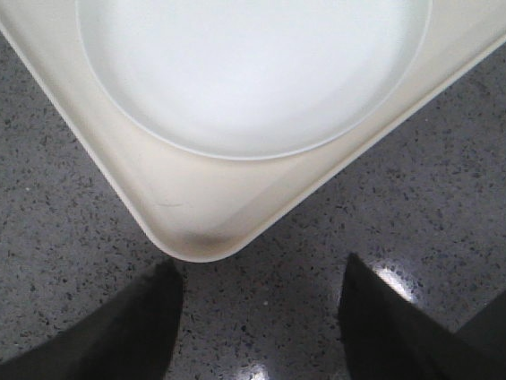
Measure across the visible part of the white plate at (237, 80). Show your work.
Actual span ≈ 15.9 cm
Opposite edges: (98, 79), (400, 79)
Apparent span = 400 - 98 = 302 px
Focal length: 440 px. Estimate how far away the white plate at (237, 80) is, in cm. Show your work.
Depth = focal length × actual span / apparent span = 440 × 15.9 / 302 = 23.2 cm
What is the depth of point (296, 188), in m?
0.23
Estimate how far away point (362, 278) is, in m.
0.11
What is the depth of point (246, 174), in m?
0.23
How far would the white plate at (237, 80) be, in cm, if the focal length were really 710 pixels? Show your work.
Depth = focal length × actual span / apparent span = 710 × 15.9 / 302 = 37.4 cm
